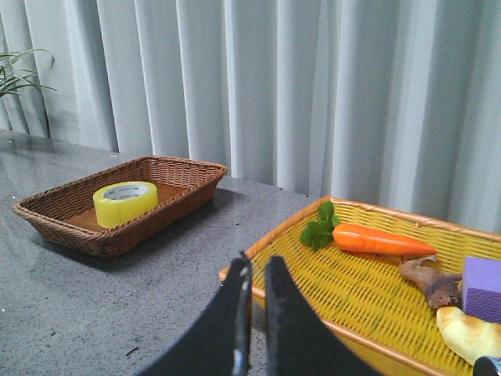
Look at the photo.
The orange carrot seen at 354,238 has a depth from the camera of 57 centimeters.
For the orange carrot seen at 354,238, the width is 3 centimeters.
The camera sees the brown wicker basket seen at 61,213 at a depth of 71 centimeters.
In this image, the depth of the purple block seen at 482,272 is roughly 44 centimeters.
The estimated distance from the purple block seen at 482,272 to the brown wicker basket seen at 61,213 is 67 centimeters.
